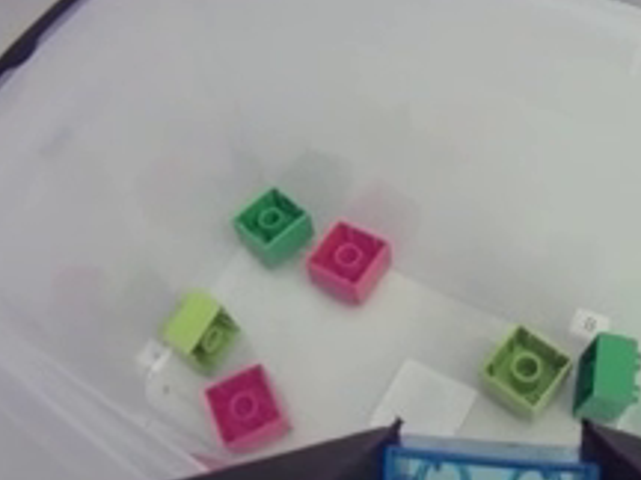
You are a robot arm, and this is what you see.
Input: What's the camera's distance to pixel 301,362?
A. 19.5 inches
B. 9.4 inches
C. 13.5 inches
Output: C
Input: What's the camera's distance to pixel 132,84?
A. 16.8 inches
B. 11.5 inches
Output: B
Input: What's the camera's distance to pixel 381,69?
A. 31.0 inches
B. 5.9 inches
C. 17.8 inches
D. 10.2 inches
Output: D
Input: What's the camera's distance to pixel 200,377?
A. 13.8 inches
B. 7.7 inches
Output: A
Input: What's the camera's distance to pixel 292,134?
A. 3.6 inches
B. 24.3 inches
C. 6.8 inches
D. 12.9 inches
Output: D
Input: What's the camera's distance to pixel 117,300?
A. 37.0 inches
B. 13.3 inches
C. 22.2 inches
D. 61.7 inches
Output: B
